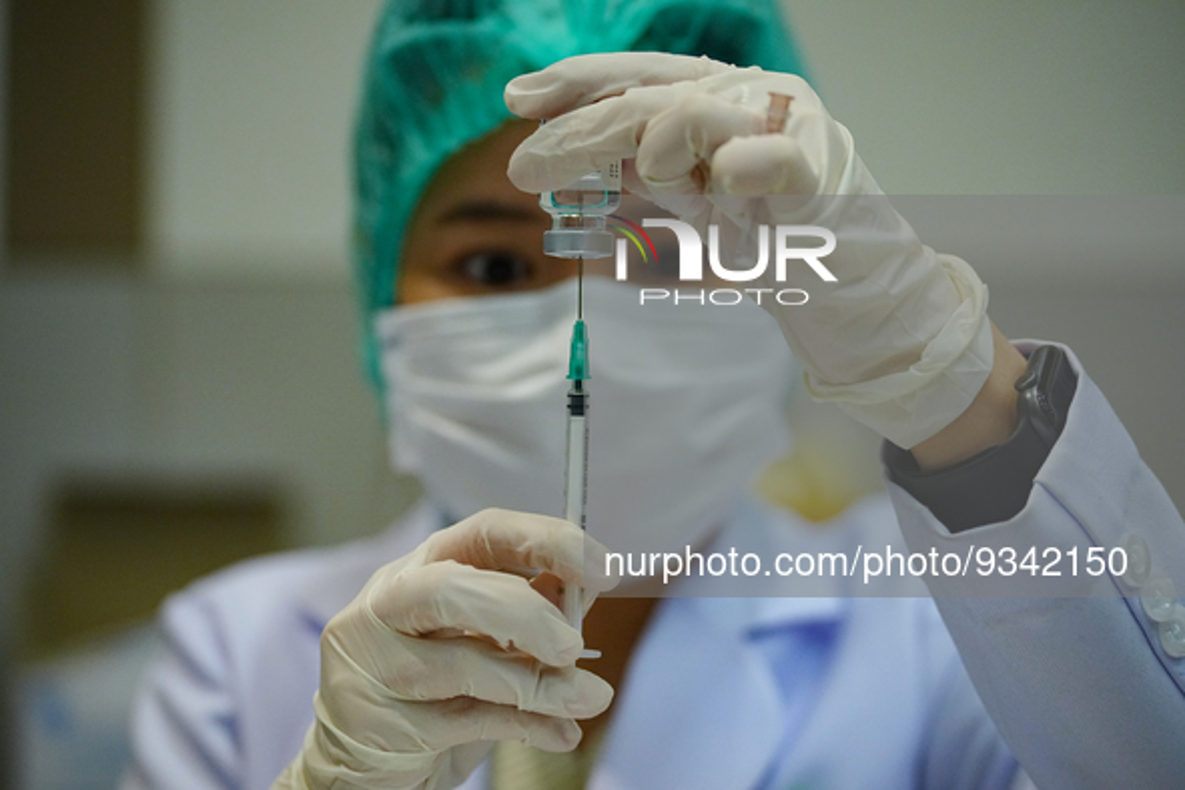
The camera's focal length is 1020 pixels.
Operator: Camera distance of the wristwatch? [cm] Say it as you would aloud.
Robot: Twenty-eight centimetres.
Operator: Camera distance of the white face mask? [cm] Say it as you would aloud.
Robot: Thirty-seven centimetres.
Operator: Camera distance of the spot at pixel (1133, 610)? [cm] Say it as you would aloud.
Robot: Twenty-eight centimetres.
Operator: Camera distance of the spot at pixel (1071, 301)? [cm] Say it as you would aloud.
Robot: Thirty-one centimetres.
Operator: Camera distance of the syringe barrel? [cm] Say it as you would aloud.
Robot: Thirty centimetres.
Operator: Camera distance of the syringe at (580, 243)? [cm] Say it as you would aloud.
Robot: Twenty-eight centimetres.
